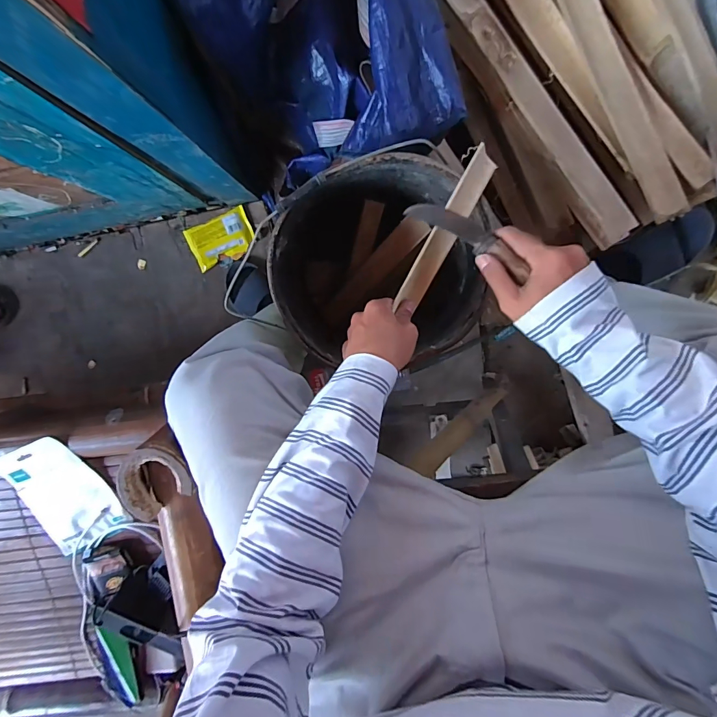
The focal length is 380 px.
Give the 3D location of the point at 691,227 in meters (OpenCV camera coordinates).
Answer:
(0.542, -0.216, 0.647)

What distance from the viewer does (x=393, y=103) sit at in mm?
496

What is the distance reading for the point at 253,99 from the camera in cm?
62.2

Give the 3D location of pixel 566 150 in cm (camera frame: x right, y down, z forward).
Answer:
(31.4, -31.8, 58.8)

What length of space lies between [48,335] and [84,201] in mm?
361

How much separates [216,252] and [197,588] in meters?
0.649

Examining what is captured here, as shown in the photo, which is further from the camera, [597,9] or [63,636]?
[63,636]

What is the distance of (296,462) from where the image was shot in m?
0.367

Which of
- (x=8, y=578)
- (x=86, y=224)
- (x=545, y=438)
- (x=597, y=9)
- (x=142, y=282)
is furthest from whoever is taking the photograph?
(x=545, y=438)

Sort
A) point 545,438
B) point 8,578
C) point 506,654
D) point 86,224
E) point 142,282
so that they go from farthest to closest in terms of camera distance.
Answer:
point 545,438 → point 142,282 → point 86,224 → point 8,578 → point 506,654

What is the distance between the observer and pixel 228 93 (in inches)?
22.70

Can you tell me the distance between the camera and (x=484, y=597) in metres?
0.368

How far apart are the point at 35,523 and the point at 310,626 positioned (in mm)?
565

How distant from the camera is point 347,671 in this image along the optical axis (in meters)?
0.374

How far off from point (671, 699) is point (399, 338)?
1.224ft

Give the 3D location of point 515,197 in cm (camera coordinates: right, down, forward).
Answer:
(29.2, -30.3, 72.1)

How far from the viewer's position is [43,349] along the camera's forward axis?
842 millimetres

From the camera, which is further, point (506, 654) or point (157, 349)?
point (157, 349)

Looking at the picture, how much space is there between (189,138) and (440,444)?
58.3 centimetres

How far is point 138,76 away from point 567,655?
658mm

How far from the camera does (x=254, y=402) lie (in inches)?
16.20

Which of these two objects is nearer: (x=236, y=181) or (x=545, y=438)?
(x=236, y=181)

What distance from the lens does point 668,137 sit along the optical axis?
22.78 inches
